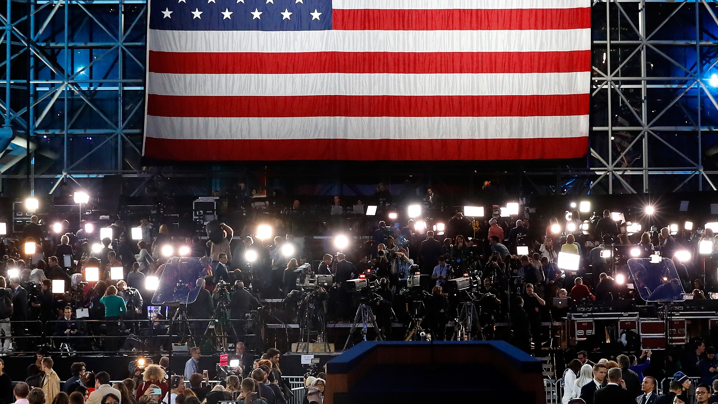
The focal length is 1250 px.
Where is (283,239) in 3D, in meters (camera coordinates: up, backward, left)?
(-0.61, -20.43, 1.23)

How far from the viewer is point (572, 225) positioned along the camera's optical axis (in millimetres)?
21783

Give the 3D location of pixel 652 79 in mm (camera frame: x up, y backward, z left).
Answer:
(2496, -25259, -5973)

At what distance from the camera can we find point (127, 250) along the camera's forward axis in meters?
19.8

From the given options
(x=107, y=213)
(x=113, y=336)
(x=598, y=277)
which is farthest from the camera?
(x=107, y=213)

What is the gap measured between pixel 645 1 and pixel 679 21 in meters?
1.13

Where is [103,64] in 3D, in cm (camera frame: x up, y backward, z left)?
(286, -2612, 533)

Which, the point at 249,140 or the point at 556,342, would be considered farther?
the point at 249,140

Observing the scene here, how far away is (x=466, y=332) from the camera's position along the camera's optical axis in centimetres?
1625

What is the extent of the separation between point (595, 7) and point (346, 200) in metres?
6.93

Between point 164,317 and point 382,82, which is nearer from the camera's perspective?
point 164,317

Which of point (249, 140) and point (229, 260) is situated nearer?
point (229, 260)

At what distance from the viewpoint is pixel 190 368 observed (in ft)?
44.5

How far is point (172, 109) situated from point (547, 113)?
272 inches

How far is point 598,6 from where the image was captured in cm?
2548

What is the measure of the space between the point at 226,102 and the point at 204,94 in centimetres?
43

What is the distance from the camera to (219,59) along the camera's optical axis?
23.0 metres

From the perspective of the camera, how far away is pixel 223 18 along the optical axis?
75.7 ft

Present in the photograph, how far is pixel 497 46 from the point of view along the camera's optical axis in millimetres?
22990

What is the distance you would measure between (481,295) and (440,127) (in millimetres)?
6668

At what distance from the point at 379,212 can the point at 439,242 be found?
2799mm

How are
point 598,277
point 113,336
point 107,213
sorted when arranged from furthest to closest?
point 107,213
point 598,277
point 113,336

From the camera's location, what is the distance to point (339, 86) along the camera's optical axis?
75.6ft
